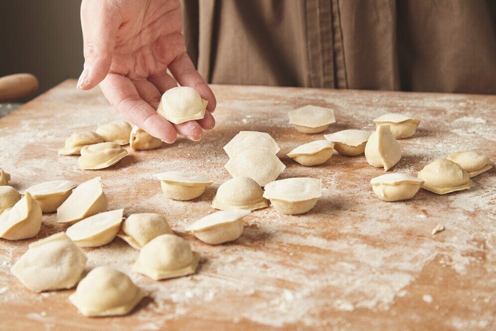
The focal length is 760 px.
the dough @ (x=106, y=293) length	4.0 cm
